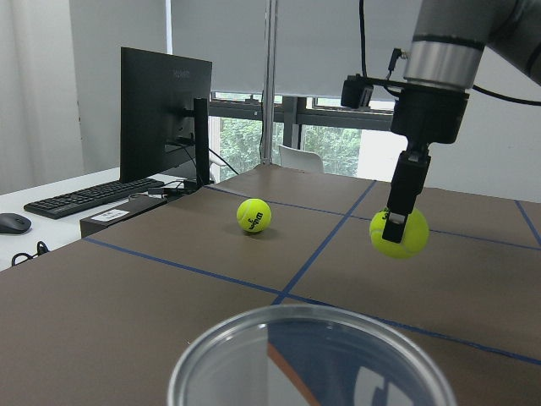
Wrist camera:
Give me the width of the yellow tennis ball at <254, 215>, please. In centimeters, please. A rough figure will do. 7 centimeters
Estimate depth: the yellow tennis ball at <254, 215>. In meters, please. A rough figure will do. 0.76 meters
